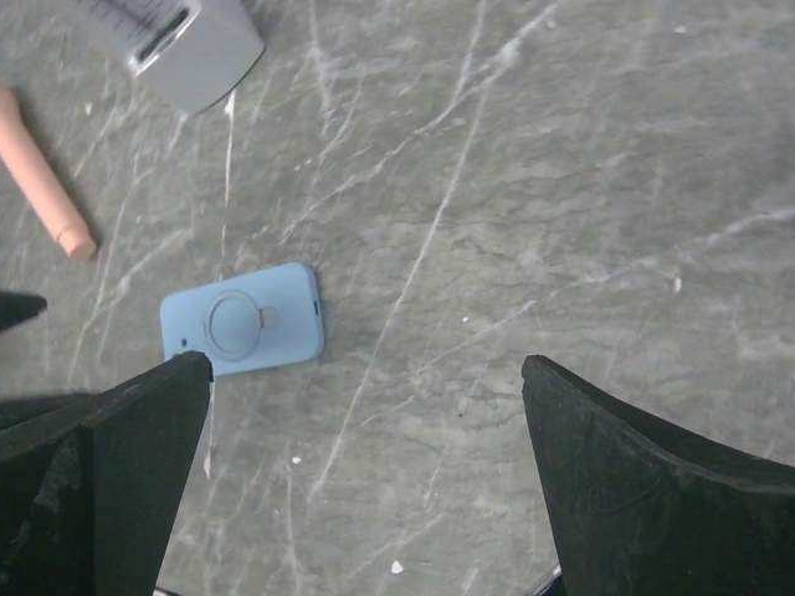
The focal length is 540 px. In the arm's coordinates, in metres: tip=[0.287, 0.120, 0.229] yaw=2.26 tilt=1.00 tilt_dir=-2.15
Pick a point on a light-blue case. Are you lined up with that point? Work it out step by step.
Light-blue case: pixel (247, 319)
Where the gripper would land if lowered vertically: (517, 344)
Gap right in the picture: about -0.205 m
Gap up in the picture: about 0.016 m
Picture right, in the arm's axes = (cos(yaw), sin(yaw)) = (cos(2.26), sin(2.26)) = (-0.636, 0.772)
Picture up, in the arm's axes = (-sin(yaw), cos(yaw)) = (-0.772, -0.636)
Move = gap right * picture right + gap up * picture up = -0.205 * (-0.636, 0.772) + 0.016 * (-0.772, -0.636) = (0.118, -0.168) m
Goal = tip + move = (0.287, 0.120) + (0.118, -0.168) = (0.405, -0.048) m
Distance to move = sqrt(0.118^2 + (-0.168)^2) = 0.205 m
Lined up (within 0.02 m)? 0.205 >= 0.02, so no
